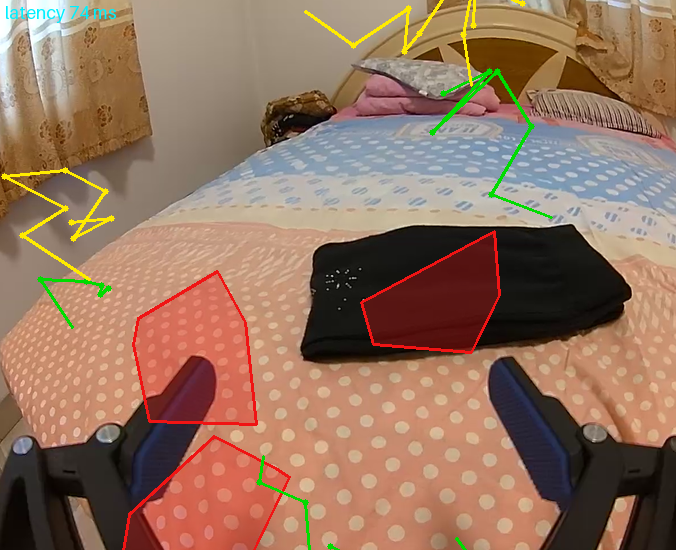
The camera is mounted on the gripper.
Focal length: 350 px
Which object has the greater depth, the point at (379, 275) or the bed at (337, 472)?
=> point at (379, 275)
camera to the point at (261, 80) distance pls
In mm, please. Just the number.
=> 1893
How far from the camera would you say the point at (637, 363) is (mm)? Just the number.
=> 203
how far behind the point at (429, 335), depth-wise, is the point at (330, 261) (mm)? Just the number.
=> 99
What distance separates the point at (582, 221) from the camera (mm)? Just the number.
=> 410
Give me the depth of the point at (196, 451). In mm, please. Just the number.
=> 209
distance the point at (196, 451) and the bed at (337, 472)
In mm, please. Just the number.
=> 100
